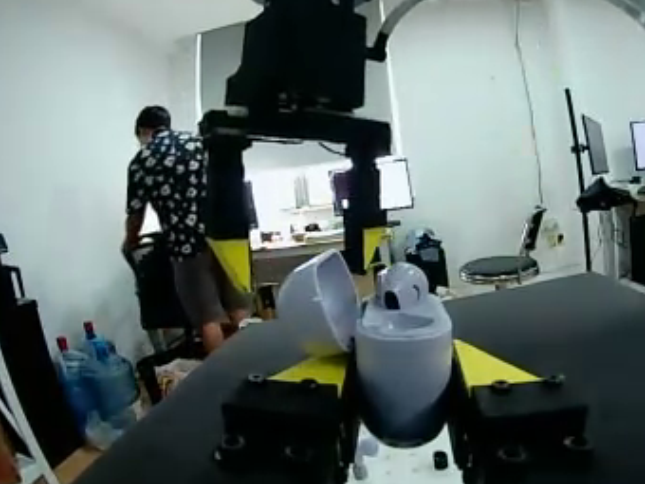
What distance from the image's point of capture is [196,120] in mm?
3059

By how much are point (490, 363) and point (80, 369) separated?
6.547ft

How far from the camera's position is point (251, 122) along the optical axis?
0.227 metres

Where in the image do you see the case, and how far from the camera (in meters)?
(403,367), 0.095 meters

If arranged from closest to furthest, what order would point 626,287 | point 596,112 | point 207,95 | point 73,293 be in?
point 626,287
point 73,293
point 596,112
point 207,95

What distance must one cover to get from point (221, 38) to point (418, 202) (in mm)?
2111

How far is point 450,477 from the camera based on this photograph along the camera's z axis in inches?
9.41

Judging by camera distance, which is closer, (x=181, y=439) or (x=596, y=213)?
(x=181, y=439)

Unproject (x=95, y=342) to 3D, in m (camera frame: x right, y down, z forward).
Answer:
(-1.105, 0.500, 1.660)

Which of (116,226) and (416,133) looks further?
(416,133)

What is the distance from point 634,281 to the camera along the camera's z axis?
212.9cm

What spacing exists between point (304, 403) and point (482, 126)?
2997mm

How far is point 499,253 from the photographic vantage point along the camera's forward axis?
2760 mm

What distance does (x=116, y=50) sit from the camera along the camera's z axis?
2388mm

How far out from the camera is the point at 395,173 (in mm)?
2647

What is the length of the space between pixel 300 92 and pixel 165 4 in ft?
9.475

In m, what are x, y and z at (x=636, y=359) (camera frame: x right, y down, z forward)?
(0.309, 0.135, 0.304)

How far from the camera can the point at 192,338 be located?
2338mm
